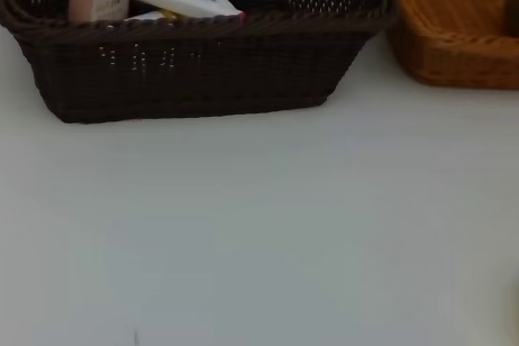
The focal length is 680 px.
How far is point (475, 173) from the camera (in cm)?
57.7
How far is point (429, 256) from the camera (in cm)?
50.8
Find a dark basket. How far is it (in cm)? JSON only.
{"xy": [284, 58], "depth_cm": 52.2}
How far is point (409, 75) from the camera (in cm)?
65.0
